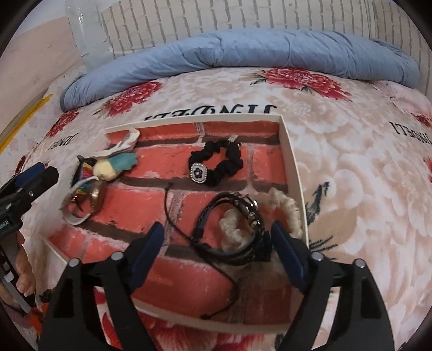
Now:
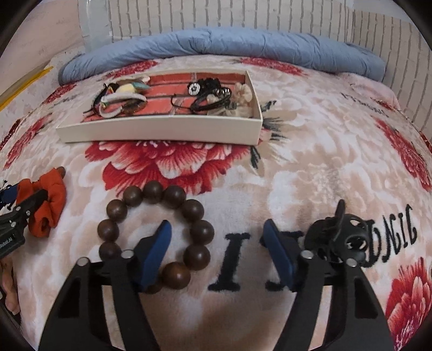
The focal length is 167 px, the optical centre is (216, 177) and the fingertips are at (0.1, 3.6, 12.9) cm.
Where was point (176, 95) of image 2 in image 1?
[173, 183]
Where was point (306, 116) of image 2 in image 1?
[369, 222]
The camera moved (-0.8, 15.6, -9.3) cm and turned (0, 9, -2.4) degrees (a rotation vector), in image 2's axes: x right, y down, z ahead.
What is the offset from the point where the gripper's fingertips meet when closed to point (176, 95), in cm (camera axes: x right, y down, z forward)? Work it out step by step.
Same point in image 1: (173, 183)
Lens distortion: too large to triangulate
Depth by eye ≈ 27.8 cm
Right of the camera ≈ -7.4 cm
Down from the camera ≈ -15.2 cm
From the fingertips = (right, down, depth) − fingertips = (-7.4, -15.2, 27.8) − (0.1, 3.6, 12.9) = (-7.5, -18.8, 14.9) cm
Between the fingers? no
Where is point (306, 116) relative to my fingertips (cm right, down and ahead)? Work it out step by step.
Same point in image 1: (369, 222)
Lens distortion: too large to triangulate
Depth by eye ≈ 23.8 cm
Right of the camera ≈ 15.1 cm
Down from the camera ≈ -10.3 cm
From the fingertips = (right, down, depth) − fingertips = (15.1, -10.3, 23.8) − (0.1, 3.6, 12.9) = (15.0, -13.9, 10.9) cm
Between the fingers? no
